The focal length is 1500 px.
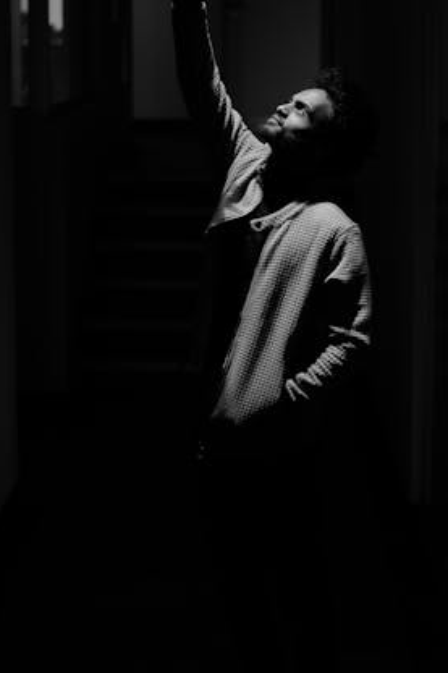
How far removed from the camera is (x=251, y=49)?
14.1 m

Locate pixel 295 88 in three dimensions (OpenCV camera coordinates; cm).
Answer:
(68, -238, 1427)

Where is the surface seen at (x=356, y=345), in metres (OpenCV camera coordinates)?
(0.28, 0.02, 3.16)

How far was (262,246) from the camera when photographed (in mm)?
3241

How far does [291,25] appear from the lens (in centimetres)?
1406

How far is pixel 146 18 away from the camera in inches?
557

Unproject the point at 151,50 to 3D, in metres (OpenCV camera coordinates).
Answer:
(-0.70, -2.73, 14.24)

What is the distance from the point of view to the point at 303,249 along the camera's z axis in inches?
125

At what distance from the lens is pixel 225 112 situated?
3.41m

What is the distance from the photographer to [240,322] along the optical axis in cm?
321

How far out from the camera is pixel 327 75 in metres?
3.25

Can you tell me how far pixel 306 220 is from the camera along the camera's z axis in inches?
126
